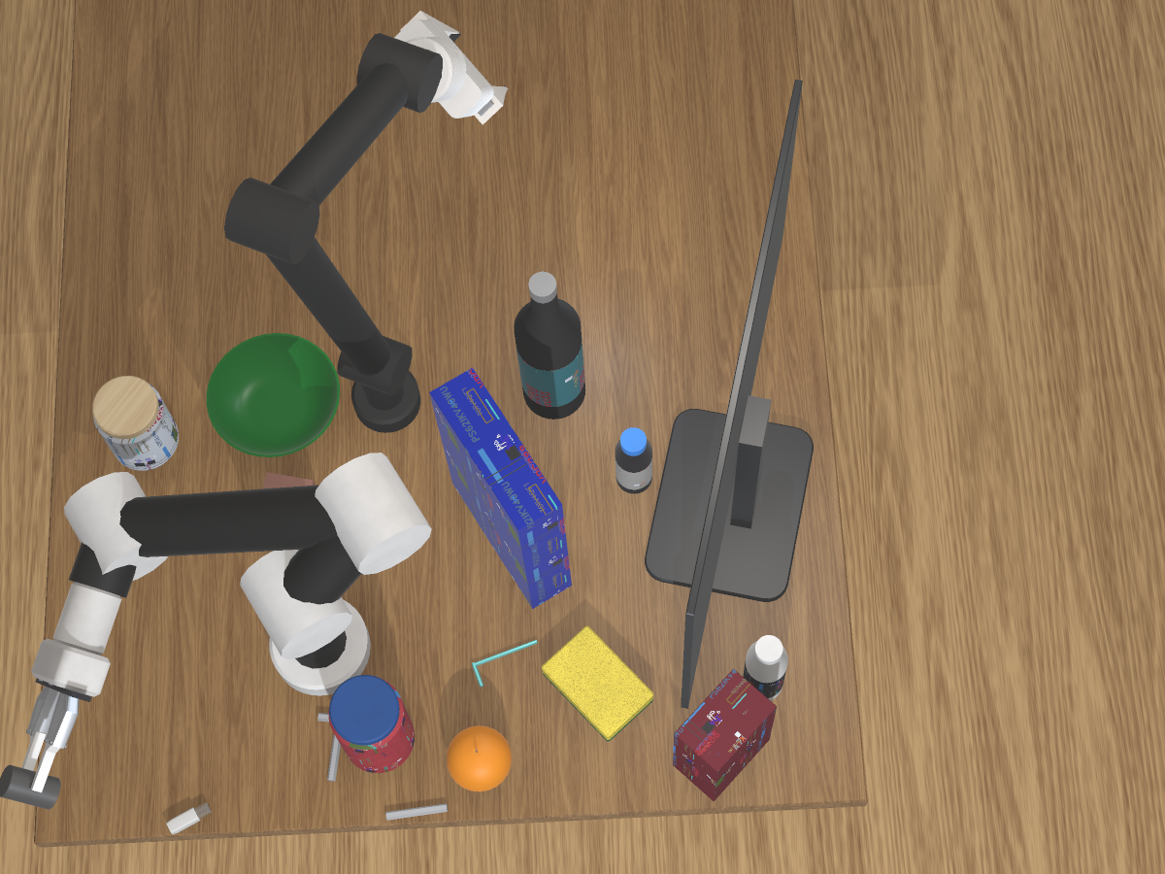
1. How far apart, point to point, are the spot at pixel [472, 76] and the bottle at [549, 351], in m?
Approximately 0.3 m.
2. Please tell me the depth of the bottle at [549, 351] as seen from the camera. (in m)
Approximately 2.4 m.
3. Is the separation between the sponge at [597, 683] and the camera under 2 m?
Nope.
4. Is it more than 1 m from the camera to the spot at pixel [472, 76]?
Yep.
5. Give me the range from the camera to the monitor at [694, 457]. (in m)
Approximately 2.5 m.
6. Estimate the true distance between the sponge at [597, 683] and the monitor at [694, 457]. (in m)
Approximately 0.3 m.
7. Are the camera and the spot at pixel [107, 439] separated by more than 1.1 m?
Yep.
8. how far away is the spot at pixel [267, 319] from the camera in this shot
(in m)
Approximately 2.6 m.
